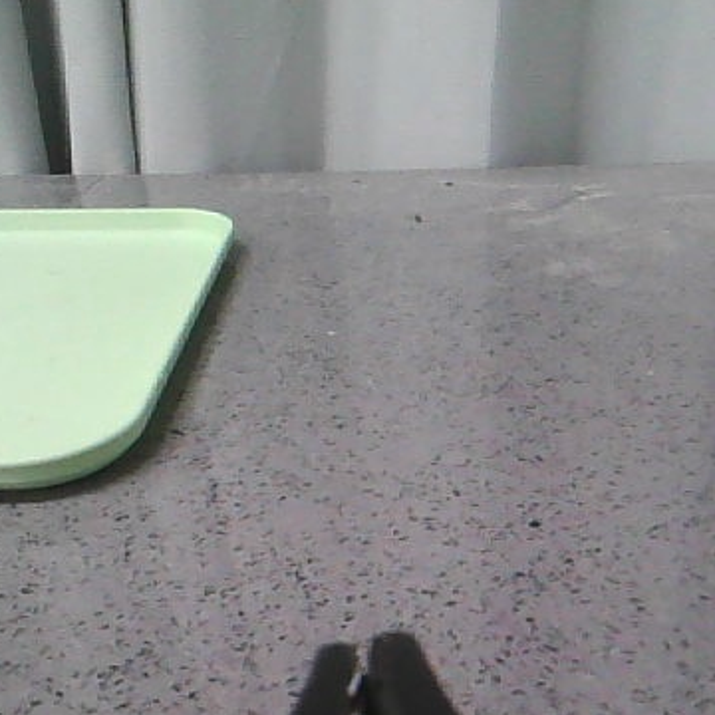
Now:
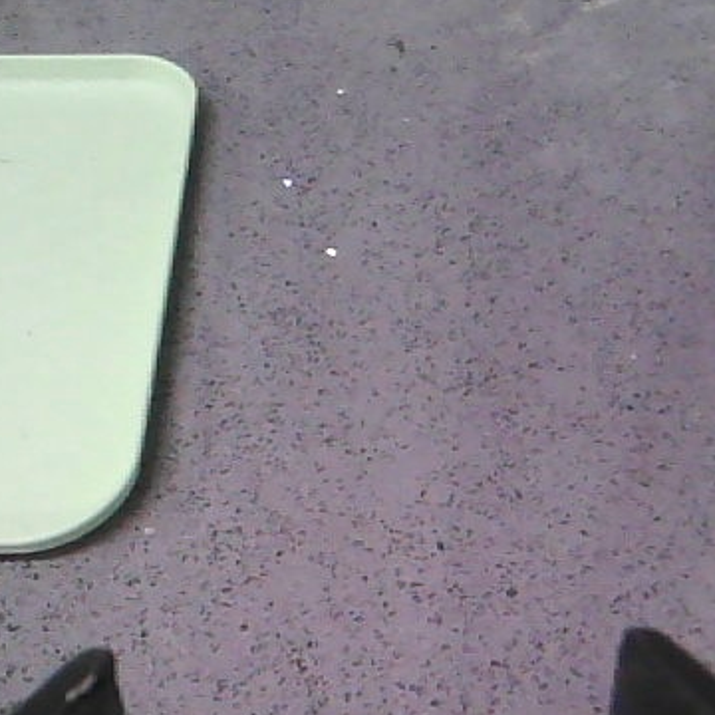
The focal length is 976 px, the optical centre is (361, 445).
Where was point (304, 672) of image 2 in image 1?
[303, 580]
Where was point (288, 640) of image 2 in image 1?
[287, 557]
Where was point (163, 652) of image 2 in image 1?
[147, 566]
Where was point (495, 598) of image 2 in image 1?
[517, 528]
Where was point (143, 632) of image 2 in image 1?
[128, 552]
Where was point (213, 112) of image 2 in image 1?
[246, 251]
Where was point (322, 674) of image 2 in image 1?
[323, 582]
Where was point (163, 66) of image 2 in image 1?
[205, 215]
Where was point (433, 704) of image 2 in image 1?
[449, 604]
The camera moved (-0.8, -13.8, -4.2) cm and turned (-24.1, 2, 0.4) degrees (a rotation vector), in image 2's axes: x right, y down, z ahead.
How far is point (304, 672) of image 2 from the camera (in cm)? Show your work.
Same point in image 1: (303, 580)
Lens distortion: small
Without the rotation = (303, 580) rotated by (24.1, -2, -0.4) degrees = (265, 161)
Parallax in y = 161 - 672 = -511 px
Pixels from centre = 161 - 445 = -284 px
Depth = (focal length * move down - pixels from centre * move ahead) / parallax = (976 * (-13.8) - (-284) * (-4.2)) / (-511) = (-13468.8 - 1192.8) / (-511) = -14661.6 / (-511) = 28.7 cm
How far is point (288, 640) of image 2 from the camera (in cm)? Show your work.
Same point in image 1: (287, 557)
Lens distortion: small
Without the rotation = (287, 557) rotated by (24.1, -2, -0.4) degrees = (248, 137)
Parallax in y = 137 - 640 = -503 px
Pixels from centre = 137 - 445 = -308 px
Depth = (focal length * move down - pixels from centre * move ahead) / parallax = (976 * (-13.8) - (-308) * (-4.2)) / (-503) = (-13468.8 - 1293.6) / (-503) = -14762.4 / (-503) = 29.3 cm
